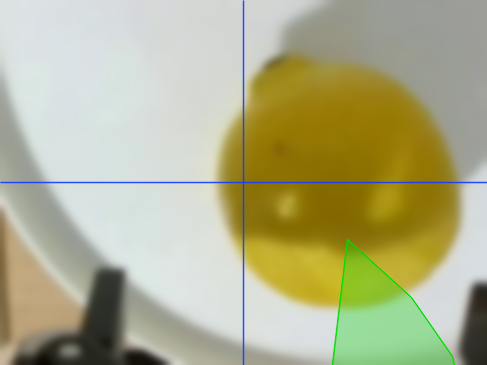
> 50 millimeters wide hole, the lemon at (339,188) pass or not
no
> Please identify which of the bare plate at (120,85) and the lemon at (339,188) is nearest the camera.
Should be the lemon.
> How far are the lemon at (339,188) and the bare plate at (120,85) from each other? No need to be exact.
It comes to 83 millimeters.
